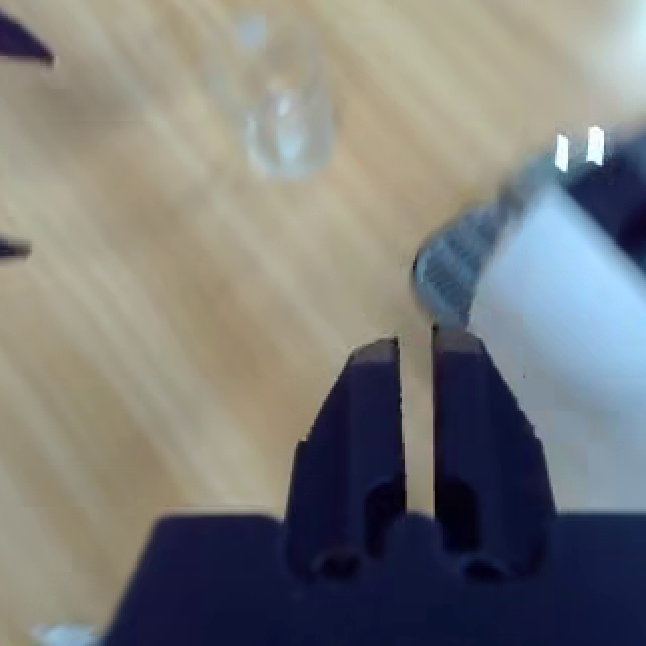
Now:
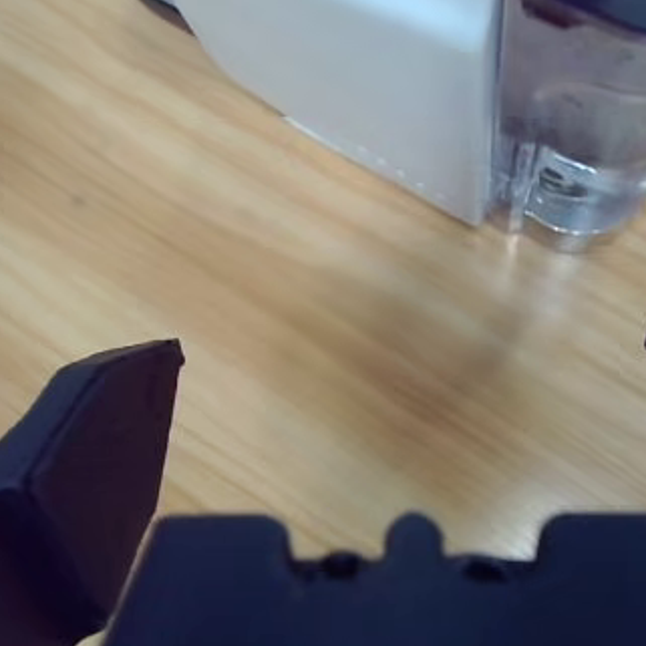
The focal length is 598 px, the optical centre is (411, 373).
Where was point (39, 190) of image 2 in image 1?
[281, 420]
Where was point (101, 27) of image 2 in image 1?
[374, 295]
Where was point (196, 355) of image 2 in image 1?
hidden
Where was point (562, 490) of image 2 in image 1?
out of view
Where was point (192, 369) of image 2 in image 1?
hidden
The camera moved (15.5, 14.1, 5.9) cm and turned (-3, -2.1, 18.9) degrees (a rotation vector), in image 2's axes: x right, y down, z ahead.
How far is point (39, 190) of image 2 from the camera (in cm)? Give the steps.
Match in image 1: (281, 420)
Lens distortion: small
Without the rotation = (281, 420) rotated by (3, 2.1, -18.9) degrees = (321, 424)
Disparity in x = 321 - 39 = 282 px
Pixels from centre = 321 - 411 = -90 px
Depth = (focal length * move right - pixels from centre * move ahead) / disparity = (598 * 15.5 - (-90) * 5.9) / 282 = (9269 - (-531)) / 282 = 9800 / 282 = 34.8 cm
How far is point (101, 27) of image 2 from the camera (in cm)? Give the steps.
Match in image 1: (374, 295)
Lens distortion: small
Without the rotation = (374, 295) rotated by (3, 2.1, -18.9) degrees = (367, 276)
Disparity in x = 367 - 101 = 266 px
Pixels from centre = 367 - 411 = -44 px
Depth = (focal length * move right - pixels from centre * move ahead) / disparity = (598 * 15.5 - (-44) * 5.9) / 266 = (9269 - (-259.6)) / 266 = 9528.6 / 266 = 35.8 cm
